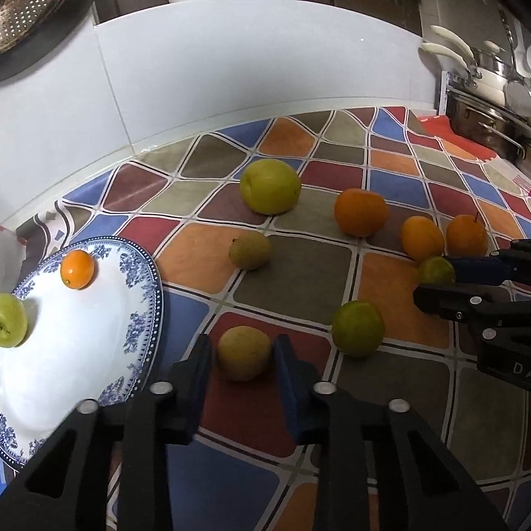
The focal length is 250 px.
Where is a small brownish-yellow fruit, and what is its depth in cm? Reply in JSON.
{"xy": [244, 353], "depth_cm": 11.2}
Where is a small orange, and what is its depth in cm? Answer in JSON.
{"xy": [78, 269], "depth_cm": 17.6}
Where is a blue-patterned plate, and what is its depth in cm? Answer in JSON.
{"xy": [139, 286], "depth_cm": 16.8}
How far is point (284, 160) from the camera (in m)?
0.29
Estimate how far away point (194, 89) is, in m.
0.26
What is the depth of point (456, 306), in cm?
9.8
